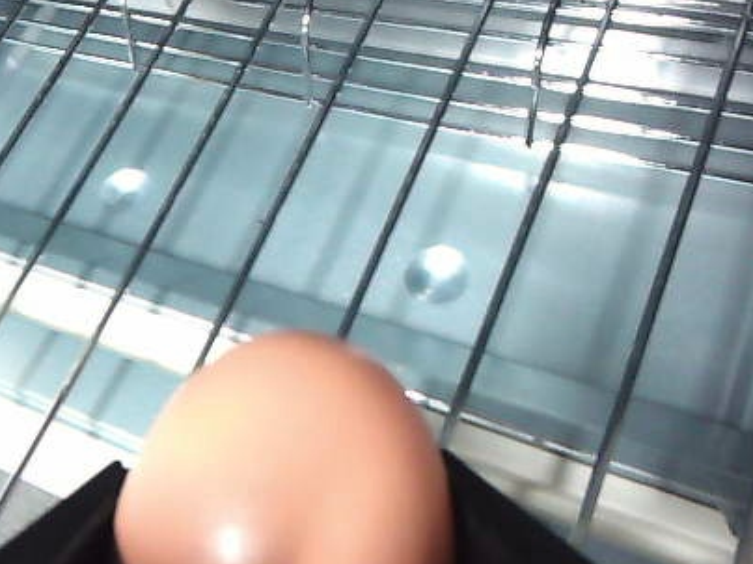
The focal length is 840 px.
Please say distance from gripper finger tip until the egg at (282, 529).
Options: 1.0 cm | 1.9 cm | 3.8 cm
3.8 cm
